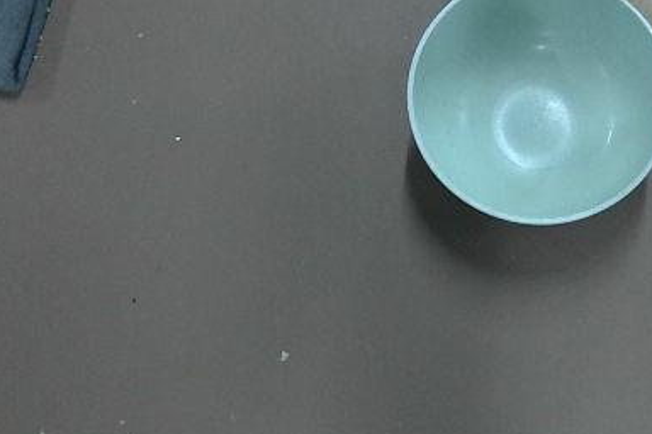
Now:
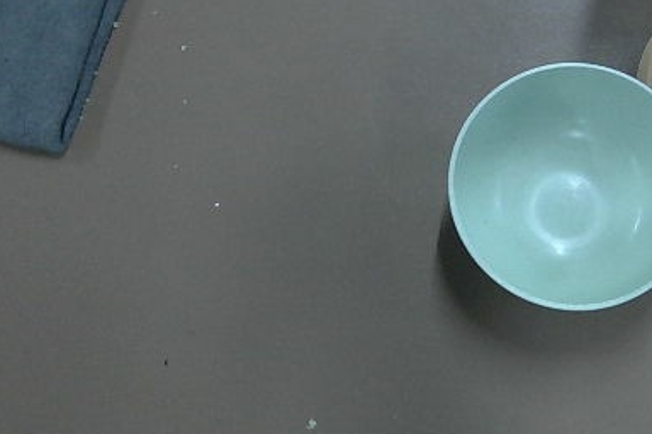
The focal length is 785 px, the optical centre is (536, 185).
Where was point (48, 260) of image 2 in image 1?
[9, 201]
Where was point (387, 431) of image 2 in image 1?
[361, 360]
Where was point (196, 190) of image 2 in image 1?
[155, 125]
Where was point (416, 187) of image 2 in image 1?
[382, 112]
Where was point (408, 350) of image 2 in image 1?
[379, 277]
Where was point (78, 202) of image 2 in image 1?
[37, 142]
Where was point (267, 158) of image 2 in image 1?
[227, 89]
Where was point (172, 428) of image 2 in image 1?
[143, 364]
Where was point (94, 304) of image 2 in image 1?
[58, 244]
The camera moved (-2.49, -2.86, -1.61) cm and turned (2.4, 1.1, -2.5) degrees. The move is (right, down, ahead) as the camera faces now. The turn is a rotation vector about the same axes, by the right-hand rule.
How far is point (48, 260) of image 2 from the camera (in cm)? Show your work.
Same point in image 1: (9, 201)
Lens distortion: small
Corrected for the turn = (9, 201) rotated by (-2.4, -1.1, 2.5) degrees = (-15, 211)
Disparity in x = -15 - 48 = -63 px
Pixels from centre = -15 - 536 = -551 px
Depth = (focal length * move right - pixels from centre * move ahead) / disparity = (785 * (-2.49) - (-551) * (-1.61)) / (-63) = (-1954.65 - 887.11) / (-63) = -2841.76 / (-63) = 45.1 cm
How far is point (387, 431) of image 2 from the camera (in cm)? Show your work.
Same point in image 1: (361, 360)
Lens distortion: small
Corrected for the turn = (361, 360) rotated by (-2.4, -1.1, 2.5) degrees = (335, 387)
Disparity in x = 335 - 387 = -52 px
Pixels from centre = 335 - 536 = -201 px
Depth = (focal length * move right - pixels from centre * move ahead) / disparity = (785 * (-2.49) - (-201) * (-1.61)) / (-52) = (-1954.65 - 323.61) / (-52) = -2278.26 / (-52) = 43.8 cm
